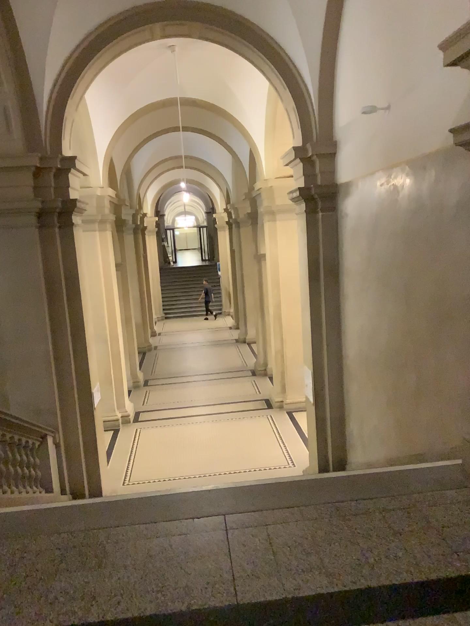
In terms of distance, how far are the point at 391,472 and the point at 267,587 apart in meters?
1.21

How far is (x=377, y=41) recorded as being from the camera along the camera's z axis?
4352 millimetres

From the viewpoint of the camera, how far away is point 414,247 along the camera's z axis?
4.21 m

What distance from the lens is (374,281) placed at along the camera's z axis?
498 centimetres

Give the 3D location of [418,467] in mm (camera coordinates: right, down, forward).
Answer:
(1109, 948, 3168)

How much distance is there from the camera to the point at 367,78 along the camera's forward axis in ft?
14.8

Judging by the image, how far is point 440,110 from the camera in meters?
3.64

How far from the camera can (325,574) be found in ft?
7.37

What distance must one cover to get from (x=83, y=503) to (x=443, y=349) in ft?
9.08

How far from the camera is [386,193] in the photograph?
4.63 metres

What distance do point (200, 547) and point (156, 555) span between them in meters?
0.21

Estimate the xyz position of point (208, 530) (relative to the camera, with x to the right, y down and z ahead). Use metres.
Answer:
(-0.14, 1.11, 2.64)

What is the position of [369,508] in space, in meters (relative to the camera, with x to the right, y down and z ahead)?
(0.70, 1.04, 2.75)

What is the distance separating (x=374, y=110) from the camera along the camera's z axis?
4.49 metres

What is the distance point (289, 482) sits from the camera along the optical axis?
3.05 m

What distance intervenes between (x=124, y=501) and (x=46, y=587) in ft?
2.39

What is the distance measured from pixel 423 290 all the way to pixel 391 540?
7.21 feet
